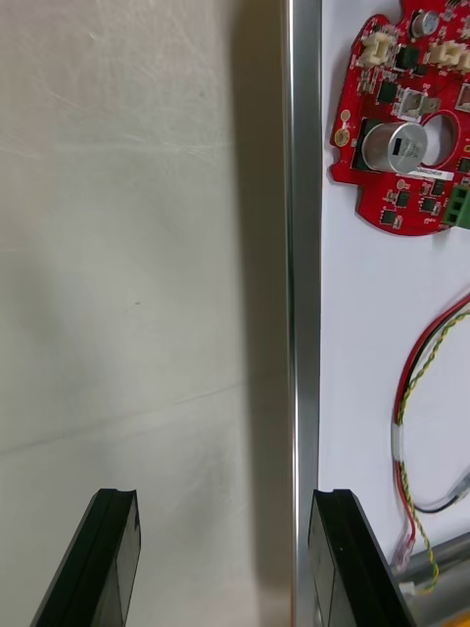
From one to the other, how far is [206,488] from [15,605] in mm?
91

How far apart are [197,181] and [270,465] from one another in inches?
5.18

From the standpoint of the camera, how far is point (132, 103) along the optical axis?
0.118 meters

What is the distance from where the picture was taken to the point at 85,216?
12.3 centimetres

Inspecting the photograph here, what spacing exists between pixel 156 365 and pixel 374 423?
11.9cm

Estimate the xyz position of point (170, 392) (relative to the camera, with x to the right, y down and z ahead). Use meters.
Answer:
(-0.022, 0.031, 0.153)

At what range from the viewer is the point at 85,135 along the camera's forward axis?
11.6cm

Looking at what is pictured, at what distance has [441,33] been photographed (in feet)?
0.447

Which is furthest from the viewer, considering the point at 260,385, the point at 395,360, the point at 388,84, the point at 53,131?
the point at 395,360

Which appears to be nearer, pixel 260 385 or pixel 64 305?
pixel 64 305

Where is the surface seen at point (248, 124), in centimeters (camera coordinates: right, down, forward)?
(0.7, -6.4, 13.1)

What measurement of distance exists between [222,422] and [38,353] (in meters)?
0.079

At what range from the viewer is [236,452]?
17.3 centimetres

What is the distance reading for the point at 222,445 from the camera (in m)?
0.170

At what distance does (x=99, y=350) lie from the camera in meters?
0.138

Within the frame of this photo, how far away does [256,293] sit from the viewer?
0.499 ft

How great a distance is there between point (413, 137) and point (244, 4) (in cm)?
7.2

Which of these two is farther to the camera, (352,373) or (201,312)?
(352,373)

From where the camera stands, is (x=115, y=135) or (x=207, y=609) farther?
(x=207, y=609)

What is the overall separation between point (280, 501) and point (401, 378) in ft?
0.284

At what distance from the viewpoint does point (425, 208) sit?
6.36 inches

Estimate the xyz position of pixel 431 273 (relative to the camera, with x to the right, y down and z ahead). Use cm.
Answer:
(9.5, -1.8, 17.9)

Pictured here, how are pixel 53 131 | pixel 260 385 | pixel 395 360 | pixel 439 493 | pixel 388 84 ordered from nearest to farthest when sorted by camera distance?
pixel 53 131 < pixel 388 84 < pixel 260 385 < pixel 395 360 < pixel 439 493
